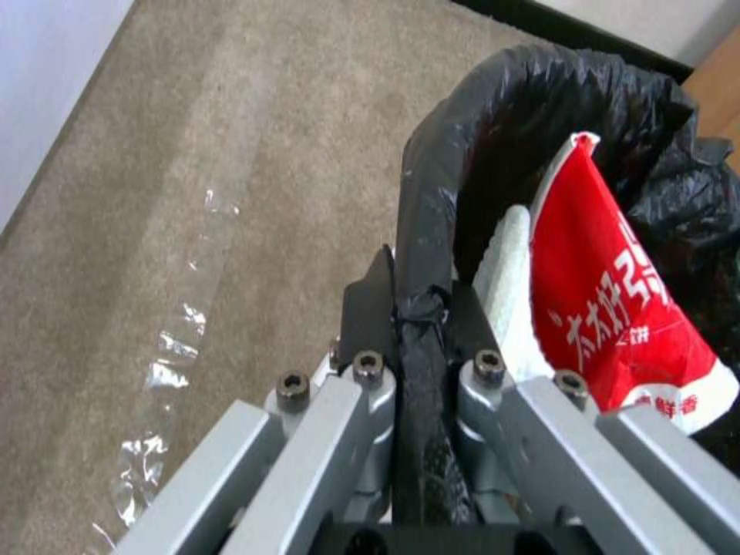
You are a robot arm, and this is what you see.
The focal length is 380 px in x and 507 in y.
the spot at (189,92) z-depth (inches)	23.0
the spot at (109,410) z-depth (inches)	16.7
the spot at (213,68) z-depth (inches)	24.0
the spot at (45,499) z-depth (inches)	15.2
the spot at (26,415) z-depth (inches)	16.0
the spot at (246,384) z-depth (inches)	18.3
